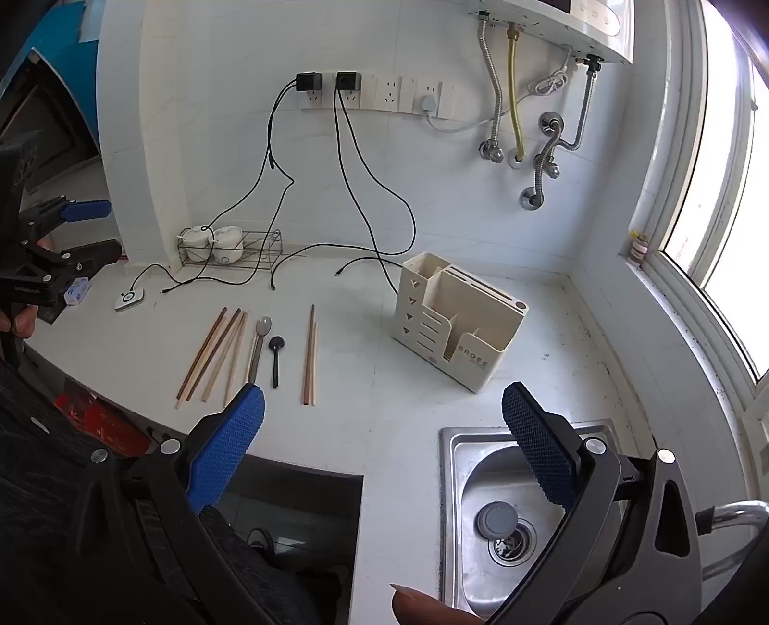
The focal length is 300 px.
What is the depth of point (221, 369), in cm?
48.6
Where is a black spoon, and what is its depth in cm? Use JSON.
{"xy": [276, 343], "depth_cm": 54.4}
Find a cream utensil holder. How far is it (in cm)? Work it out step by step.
Pixel: (452, 318)
Endpoints: (398, 291), (505, 350)
Size in the image = sqrt((505 - 398)^2 + (350 - 291)^2) = 122 px
True size: about 21.1 cm
Depth = focal length * true size / size in the image = 300 * 21.1 / 122 = 51.9 cm
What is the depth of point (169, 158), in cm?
57.8
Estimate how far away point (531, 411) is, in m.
0.088
